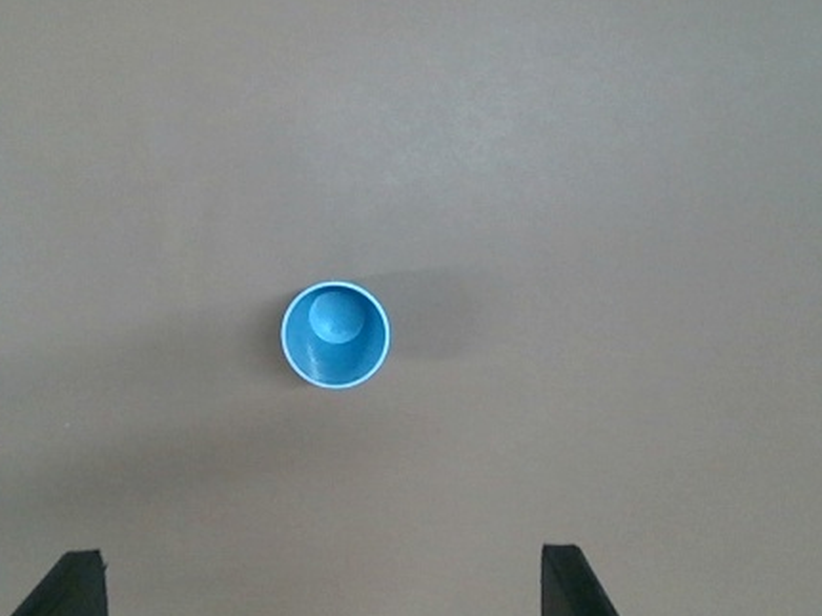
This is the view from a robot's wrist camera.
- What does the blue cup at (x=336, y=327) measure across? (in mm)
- 88 millimeters
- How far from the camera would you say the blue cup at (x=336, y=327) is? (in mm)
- 635 millimeters
